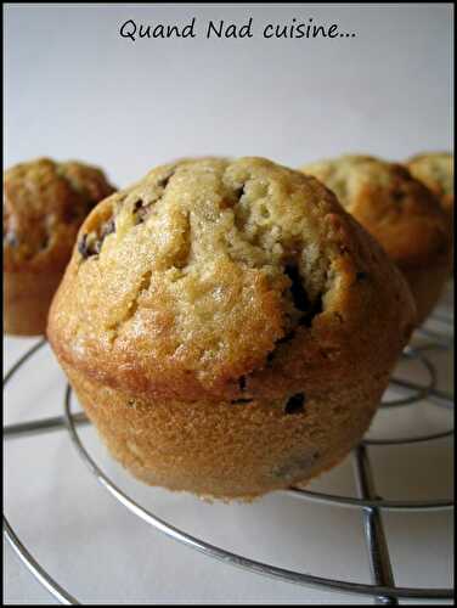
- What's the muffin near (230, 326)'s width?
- roughly 2.7 inches
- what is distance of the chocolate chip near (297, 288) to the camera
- roughly 7.5 inches
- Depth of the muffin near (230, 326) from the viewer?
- roughly 7.2 inches
